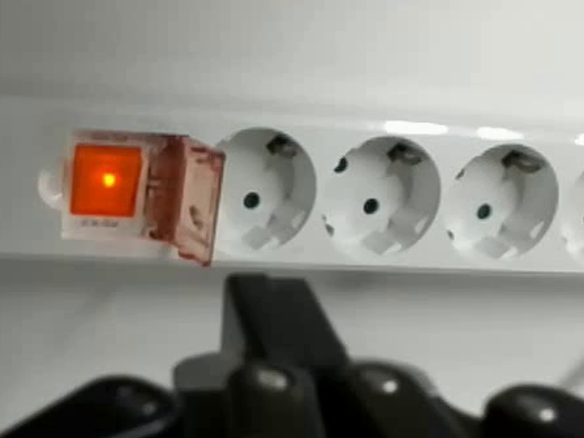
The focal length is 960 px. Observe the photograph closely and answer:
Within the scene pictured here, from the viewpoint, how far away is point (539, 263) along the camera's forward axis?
1.107 feet

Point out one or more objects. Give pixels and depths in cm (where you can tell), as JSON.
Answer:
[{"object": "extension cord", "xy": [442, 210]}, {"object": "switch", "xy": [106, 181], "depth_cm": 27.8}]

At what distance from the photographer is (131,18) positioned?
0.305 meters

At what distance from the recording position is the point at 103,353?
0.330m

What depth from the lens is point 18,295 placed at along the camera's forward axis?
313mm

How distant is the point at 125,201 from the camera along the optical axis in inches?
11.11

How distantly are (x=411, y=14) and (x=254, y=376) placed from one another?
9.22 inches

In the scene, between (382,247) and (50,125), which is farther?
(382,247)

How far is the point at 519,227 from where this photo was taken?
0.344 metres

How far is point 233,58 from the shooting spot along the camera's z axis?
0.321m

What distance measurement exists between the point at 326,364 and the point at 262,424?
2.4 cm

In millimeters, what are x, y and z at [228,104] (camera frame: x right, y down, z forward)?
(-22, -38, 324)

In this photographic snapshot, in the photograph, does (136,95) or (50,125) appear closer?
(50,125)

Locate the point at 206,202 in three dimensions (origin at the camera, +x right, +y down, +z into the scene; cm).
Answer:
(-2.4, -0.5, 27.4)

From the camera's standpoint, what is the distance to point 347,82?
1.112 feet

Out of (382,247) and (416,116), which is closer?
(382,247)

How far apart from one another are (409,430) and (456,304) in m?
0.262
